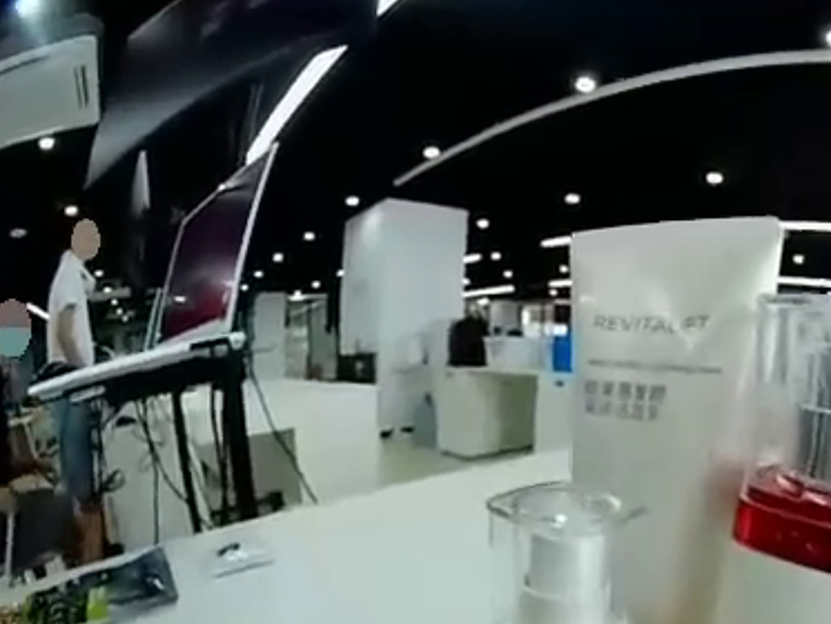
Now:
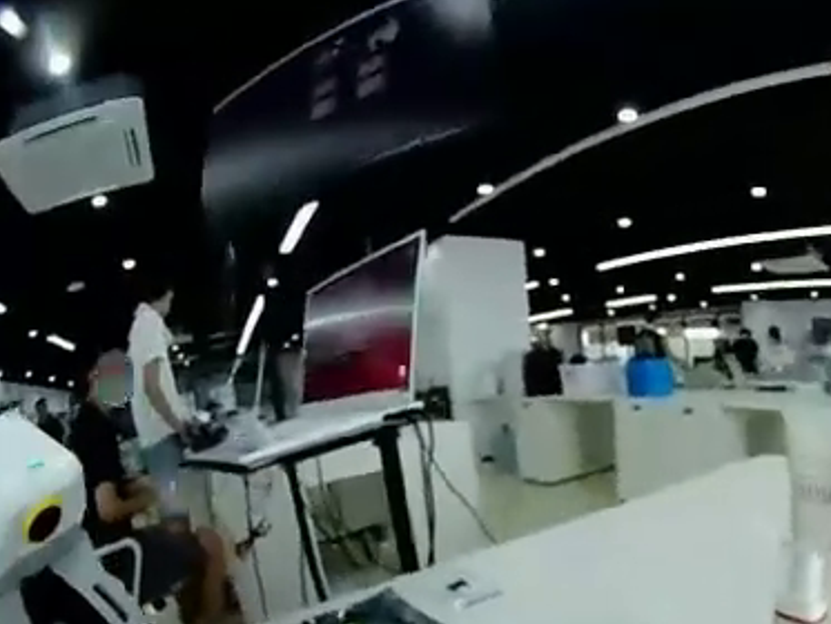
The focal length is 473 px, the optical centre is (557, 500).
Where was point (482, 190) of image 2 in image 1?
[428, 153]
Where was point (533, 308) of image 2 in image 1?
[472, 281]
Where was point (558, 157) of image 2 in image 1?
[509, 124]
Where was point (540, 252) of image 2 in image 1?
[483, 224]
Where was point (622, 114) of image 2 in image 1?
[580, 84]
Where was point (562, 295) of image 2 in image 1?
[504, 270]
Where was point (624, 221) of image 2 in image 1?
[572, 198]
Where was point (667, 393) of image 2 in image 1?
hidden
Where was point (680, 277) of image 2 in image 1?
hidden
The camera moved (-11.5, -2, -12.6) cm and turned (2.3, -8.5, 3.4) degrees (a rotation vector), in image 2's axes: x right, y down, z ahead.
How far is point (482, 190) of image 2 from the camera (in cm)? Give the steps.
Match in image 1: (428, 153)
Lens distortion: too large to triangulate
Depth by eye ≈ 347.8 cm
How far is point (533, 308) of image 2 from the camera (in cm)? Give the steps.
Match in image 1: (472, 281)
Lens distortion: too large to triangulate
Depth by eye ≈ 509.8 cm
